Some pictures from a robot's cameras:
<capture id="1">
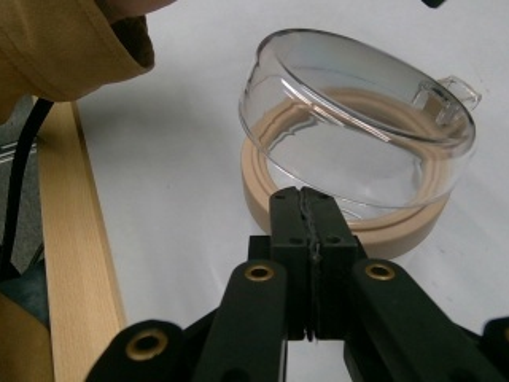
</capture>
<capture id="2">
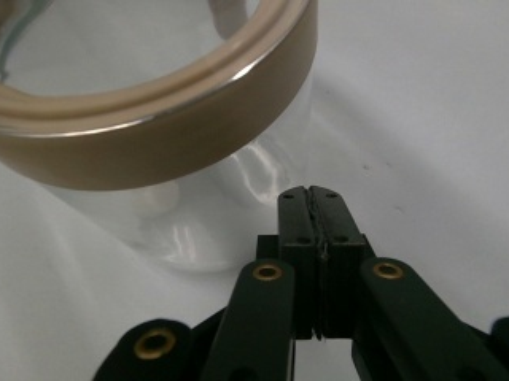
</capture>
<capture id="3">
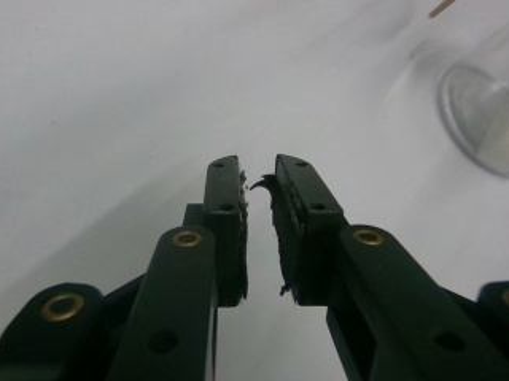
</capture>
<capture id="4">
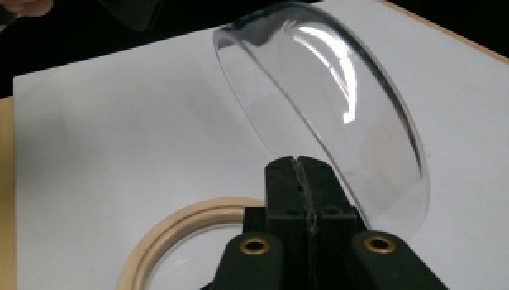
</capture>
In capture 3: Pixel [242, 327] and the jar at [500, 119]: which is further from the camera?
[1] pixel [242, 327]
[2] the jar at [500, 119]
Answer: 2
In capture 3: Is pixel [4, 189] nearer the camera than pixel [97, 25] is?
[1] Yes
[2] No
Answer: 1
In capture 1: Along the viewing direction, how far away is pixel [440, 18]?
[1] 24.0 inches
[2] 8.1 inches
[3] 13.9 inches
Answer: 3
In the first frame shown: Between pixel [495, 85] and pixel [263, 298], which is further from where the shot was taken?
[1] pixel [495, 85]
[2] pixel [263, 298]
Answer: 1
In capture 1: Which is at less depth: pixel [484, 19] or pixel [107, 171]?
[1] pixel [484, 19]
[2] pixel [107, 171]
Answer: 2
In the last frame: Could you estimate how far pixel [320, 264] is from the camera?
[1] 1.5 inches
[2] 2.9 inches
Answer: 2
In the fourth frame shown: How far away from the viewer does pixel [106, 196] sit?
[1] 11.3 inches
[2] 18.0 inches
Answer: 1
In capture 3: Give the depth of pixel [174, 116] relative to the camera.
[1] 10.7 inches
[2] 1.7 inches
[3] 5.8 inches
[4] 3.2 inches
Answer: 3
